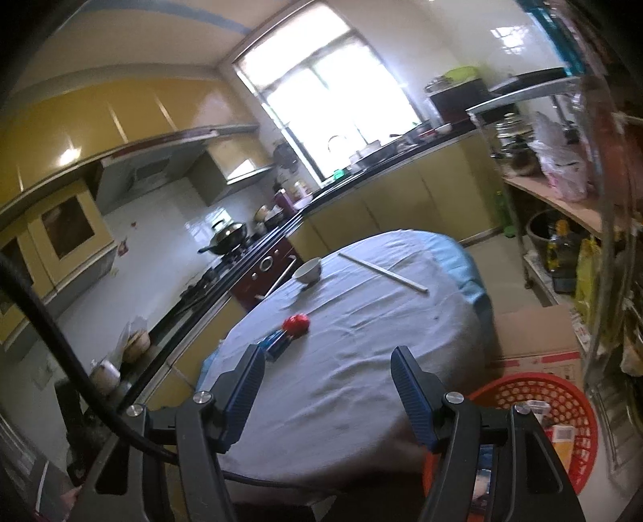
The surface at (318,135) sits 77.7 in from the camera.
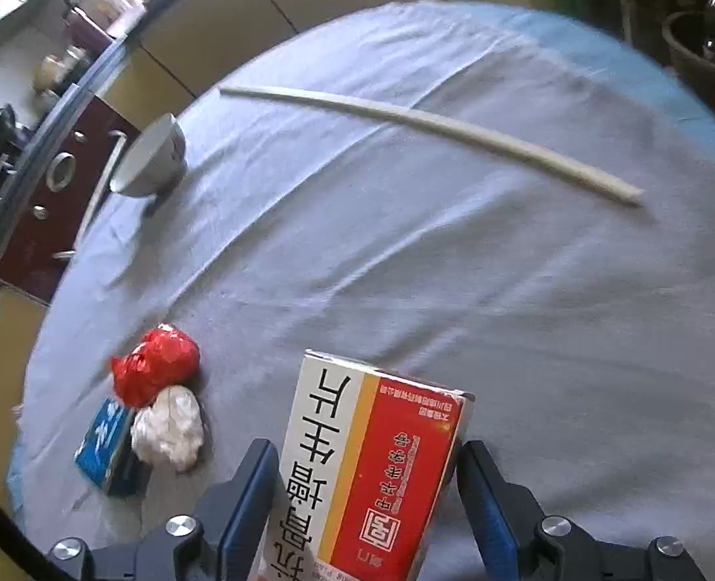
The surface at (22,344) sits 20.0 in from the camera.
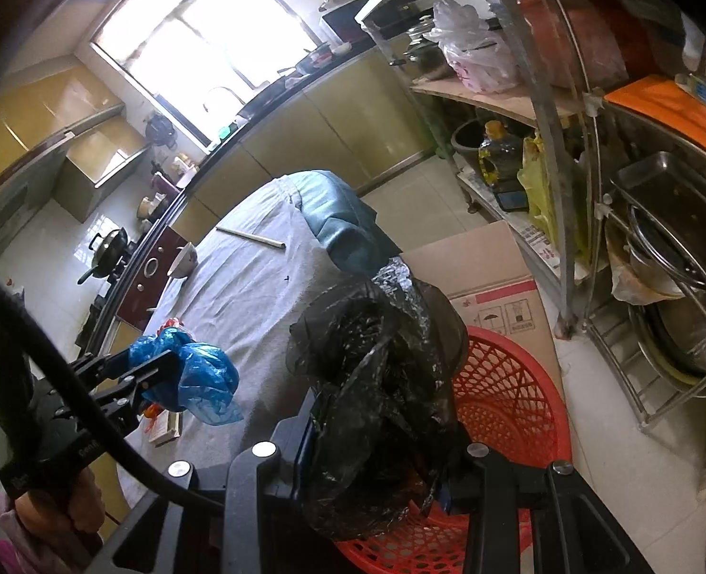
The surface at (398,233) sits 50.7 in from the camera.
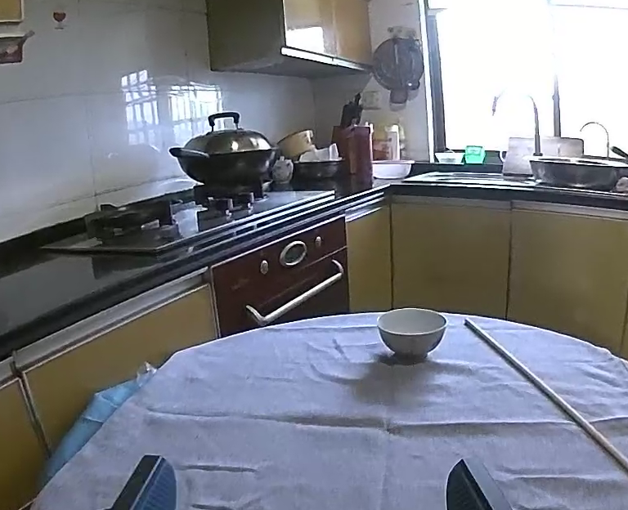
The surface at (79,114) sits 49.6 in from the camera.
